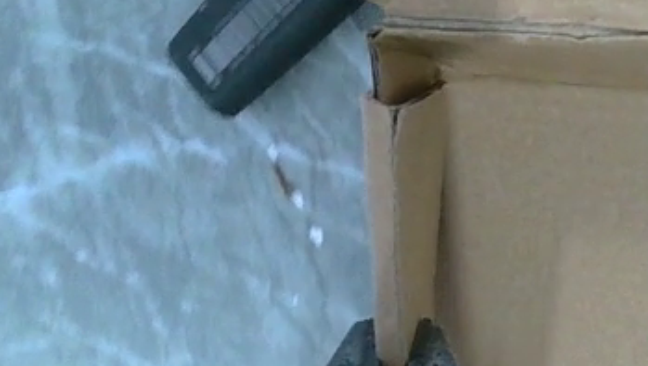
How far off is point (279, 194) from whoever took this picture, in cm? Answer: approximately 21.3 centimeters
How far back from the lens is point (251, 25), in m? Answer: approximately 0.192 meters
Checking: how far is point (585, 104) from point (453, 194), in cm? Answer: approximately 3.5 centimeters
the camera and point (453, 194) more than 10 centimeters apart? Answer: yes
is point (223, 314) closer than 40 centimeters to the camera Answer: yes
